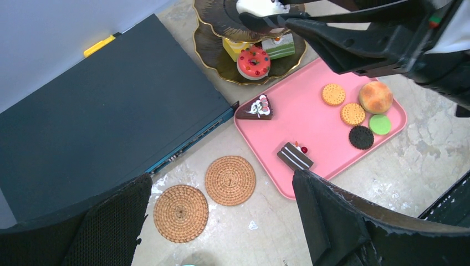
(1) Tell me the distance between the camera and the red donut near x=254, y=61. [cm]
Solution: 47.7
(2) What's the depth of the bun near x=376, y=97 in this frame? [cm]
Solution: 46.1
(3) Please check if the green macaron near x=380, y=124's width goes beyond 1.9 centimeters. (yes/no)
Solution: Yes.
